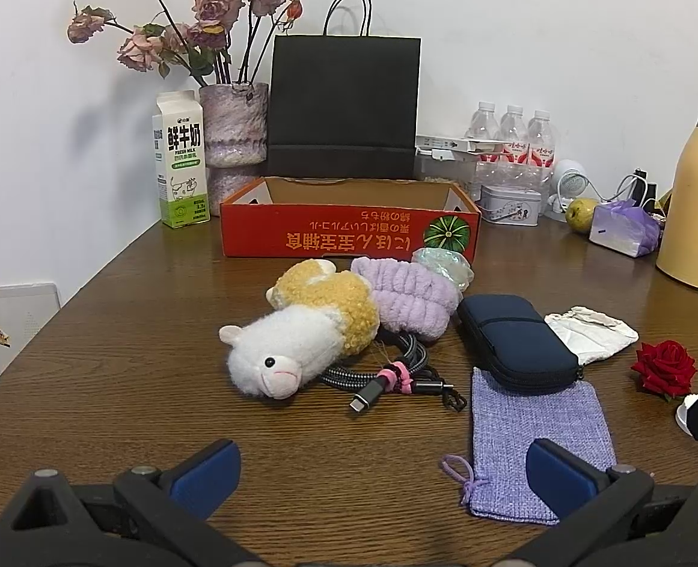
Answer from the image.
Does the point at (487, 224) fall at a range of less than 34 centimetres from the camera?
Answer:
No.
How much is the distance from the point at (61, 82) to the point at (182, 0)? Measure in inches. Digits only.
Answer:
12.3
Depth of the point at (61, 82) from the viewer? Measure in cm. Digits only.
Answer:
75.7
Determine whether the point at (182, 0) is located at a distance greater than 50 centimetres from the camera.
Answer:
Yes.
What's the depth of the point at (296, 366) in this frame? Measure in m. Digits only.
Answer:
0.285
